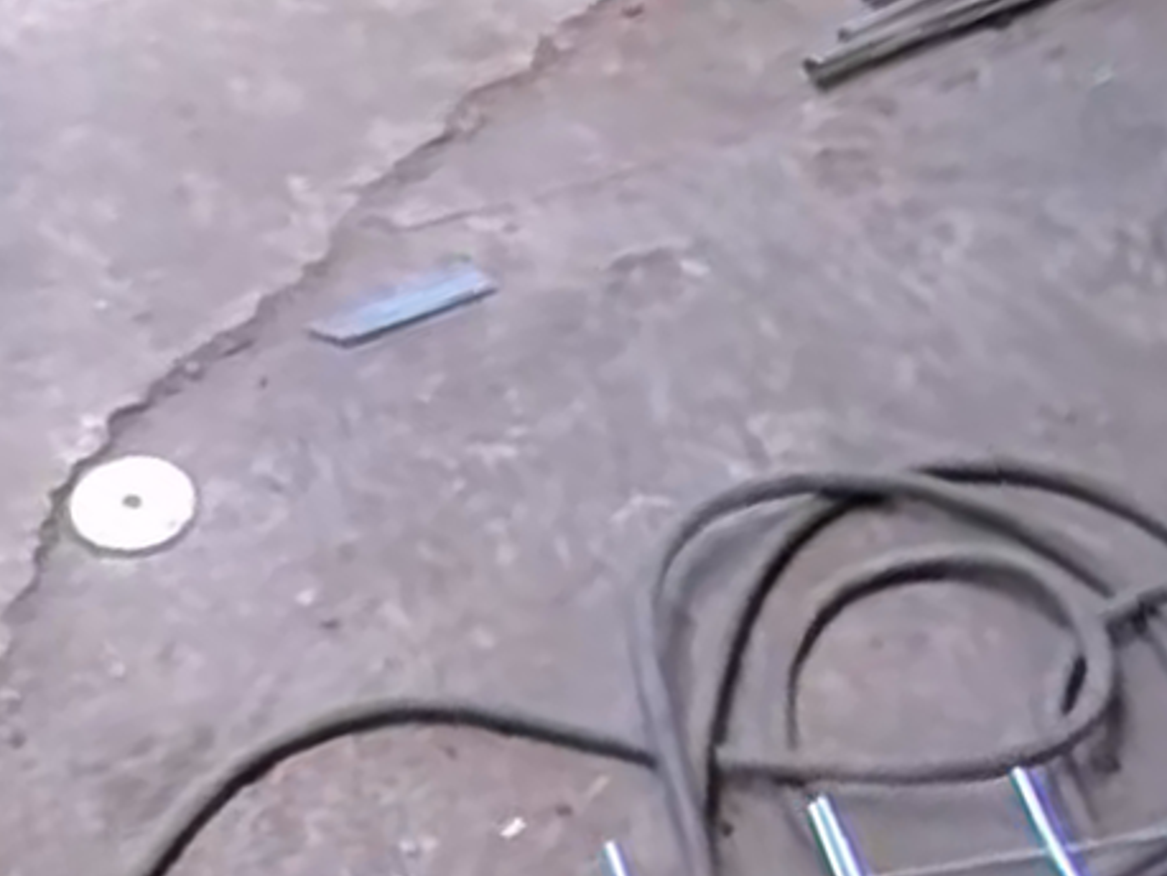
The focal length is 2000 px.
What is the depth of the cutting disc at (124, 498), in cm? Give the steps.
Edge pixels: (66, 505), (197, 505)
True size ≈ 7.5 cm
Size in pixels = 197 - 66 = 131 px
Depth = focal length × true size / size in pixels = 2000 × 7.5 / 131 = 114.5 cm
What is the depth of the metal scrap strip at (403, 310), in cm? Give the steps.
Edge pixels: (317, 336), (486, 275)
True size ≈ 11.4 cm
Size in pixels = √((486 - 317)² + (336 - 275)²) = 180 px
Depth = focal length × true size / size in pixels = 2000 × 11.4 / 180 = 126.7 cm
